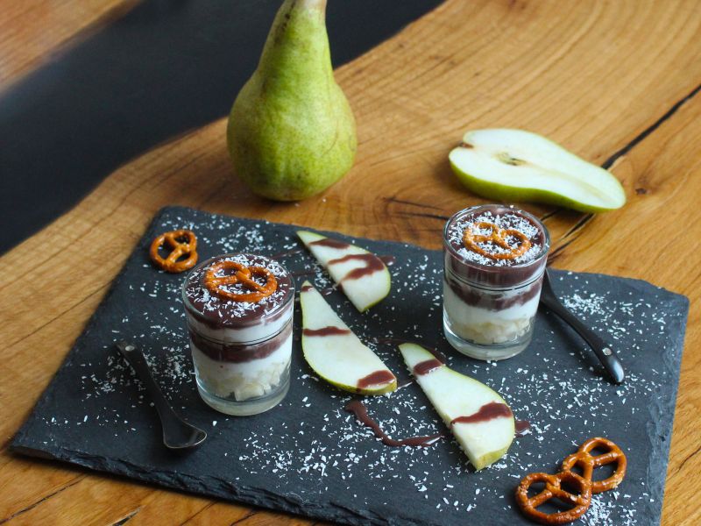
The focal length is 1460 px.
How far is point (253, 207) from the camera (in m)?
0.847
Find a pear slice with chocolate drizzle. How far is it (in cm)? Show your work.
Location: (463, 407)
Endpoints: (406, 344), (505, 452)
Size in the image = √((505 - 406)² + (452 - 344)²) = 147 px
Physical size ≈ 7.1 cm
Distance from the camera = focal length × physical size / size in the image = 1460 × 7.1 / 147 = 70.5 cm
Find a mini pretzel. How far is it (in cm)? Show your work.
Location: (240, 279)
Endpoints: (204, 277), (277, 286)
Size in the image = √((277 - 204)² + (286 - 277)²) = 74 px
Physical size ≈ 3.4 cm
Distance from the camera = focal length × physical size / size in the image = 1460 × 3.4 / 74 = 67.1 cm
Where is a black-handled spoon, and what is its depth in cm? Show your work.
Location: (584, 332)
Endpoints: (542, 280), (624, 378)
Size in the image = √((624 - 542)² + (378 - 280)²) = 128 px
Physical size ≈ 6.4 cm
Distance from the camera = focal length × physical size / size in the image = 1460 × 6.4 / 128 = 73.0 cm
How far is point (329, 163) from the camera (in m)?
0.826
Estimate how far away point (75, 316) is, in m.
0.759
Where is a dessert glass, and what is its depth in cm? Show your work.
Location: (240, 337)
Endpoints: (233, 253), (247, 413)
Size in the image = √((247 - 233)² + (413 - 253)²) = 161 px
Physical size ≈ 7.5 cm
Distance from the camera = focal length × physical size / size in the image = 1460 × 7.5 / 161 = 68.0 cm
